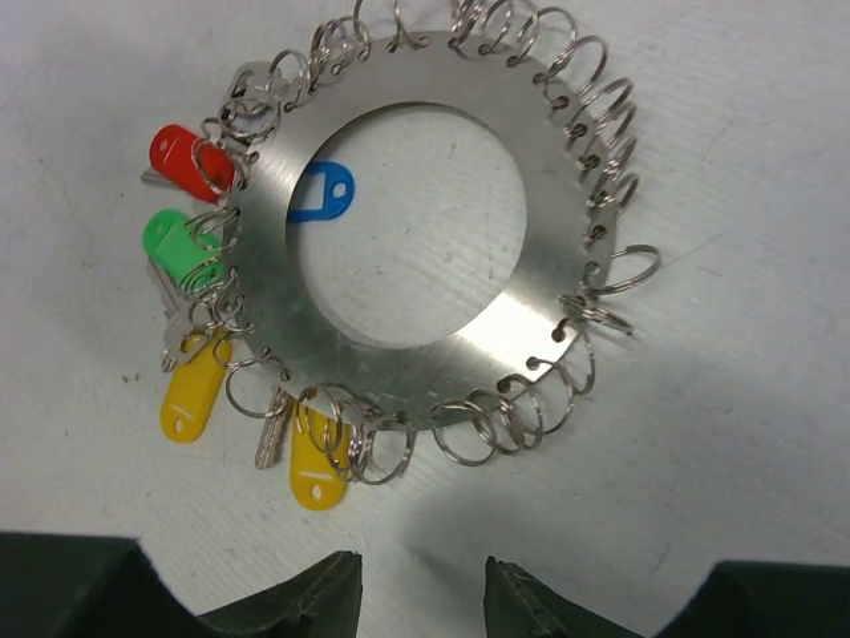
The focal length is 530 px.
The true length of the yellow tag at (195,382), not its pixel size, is 4.3 centimetres.
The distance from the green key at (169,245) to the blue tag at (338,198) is 7.7 centimetres.
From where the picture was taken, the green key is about 21.0 centimetres away.
